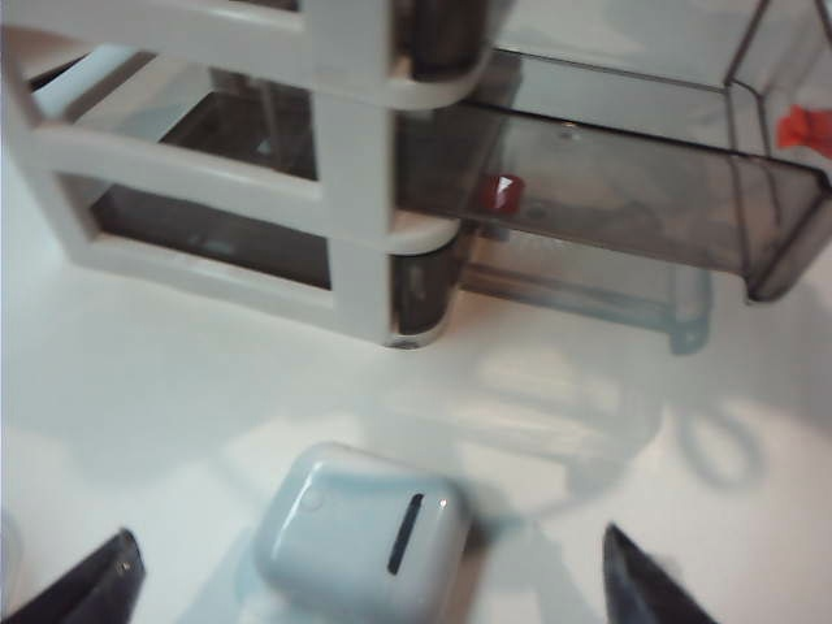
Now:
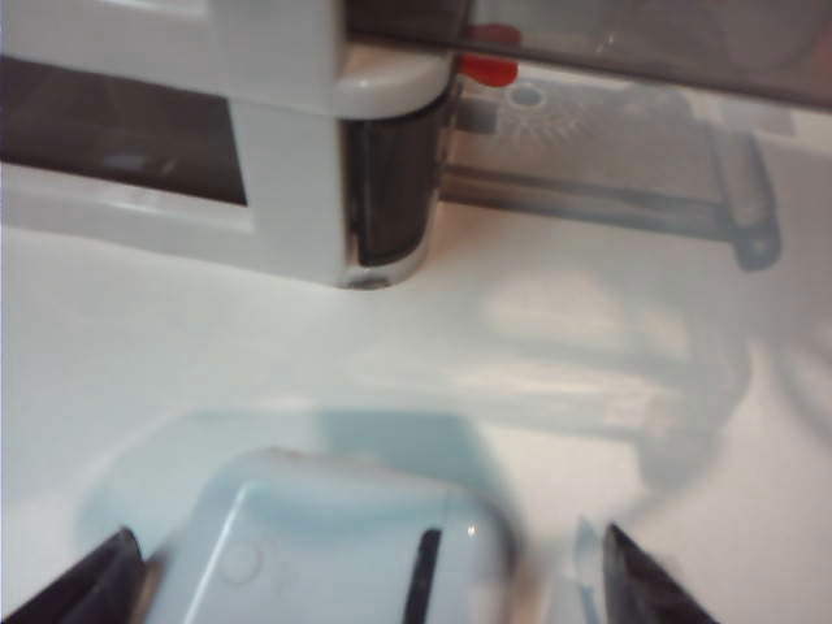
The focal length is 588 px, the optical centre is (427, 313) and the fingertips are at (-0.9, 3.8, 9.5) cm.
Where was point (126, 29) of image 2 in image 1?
[275, 200]
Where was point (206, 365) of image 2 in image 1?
[296, 389]
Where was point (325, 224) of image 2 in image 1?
[378, 309]
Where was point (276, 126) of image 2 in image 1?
[353, 253]
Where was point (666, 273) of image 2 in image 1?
[614, 352]
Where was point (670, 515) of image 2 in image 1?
[578, 513]
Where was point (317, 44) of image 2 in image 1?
[378, 214]
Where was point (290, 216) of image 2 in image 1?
[357, 301]
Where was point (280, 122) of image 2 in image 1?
[355, 252]
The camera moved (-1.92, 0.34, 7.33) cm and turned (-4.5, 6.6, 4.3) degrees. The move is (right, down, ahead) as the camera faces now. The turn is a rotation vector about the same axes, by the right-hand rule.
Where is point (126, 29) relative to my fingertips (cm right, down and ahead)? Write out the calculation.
Same point in image 1: (275, 200)
Lens distortion: small
Corrected for the turn = (275, 200) rotated by (4.5, -6.6, -4.3) degrees = (186, 161)
Parallax in y = 161 - 29 = 132 px
Pixels from centre = 161 - 313 = -152 px
Depth = (focal length * move down - pixels from centre * move ahead) / parallax = (588 * 0.34 - (-152) * 7.33) / 132 = (199.92 - (-1114.16)) / 132 = 1314.08 / 132 = 10.0 cm
Right of the camera = (x - centre x) * depth / focal length = (126 - 427) * 10.0 / 588 = -5.1 cm
Down from the camera = (y - centre y) * depth / focal length = (29 - 313) * 10.0 / 588 = -4.8 cm
Offset = (right, down, depth) - fingertips = (-5.1, -4.8, 10.0) - (-0.9, 3.8, 9.5) = (-4.2, -8.6, 0.5) cm
Is that point where the fingertips would close? no
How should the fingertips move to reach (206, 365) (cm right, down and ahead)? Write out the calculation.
Same point in image 1: (296, 389)
Lens distortion: small
Corrected for the turn = (296, 389) rotated by (4.5, -6.6, -4.3) degrees = (229, 357)
Parallax in x = 229 - 206 = 23 px
Pixels from centre = 229 - 427 = -198 px
Depth = (focal length * move right - pixels from centre * move ahead) / parallax = (588 * (-1.92) - (-198) * 7.33) / 23 = (-1128.96 - (-1451.34)) / 23 = 322.38 / 23 = 14.0 cm
Right of the camera = (x - centre x) * depth / focal length = (206 - 427) * 14.0 / 588 = -5.3 cm
Down from the camera = (y - centre y) * depth / focal length = (365 - 313) * 14.0 / 588 = 1.2 cm
Offset = (right, down, depth) - fingertips = (-5.3, 1.2, 14.0) - (-0.9, 3.8, 9.5) = (-4.4, -2.6, 4.5) cm
Is that point where the fingertips would close? no
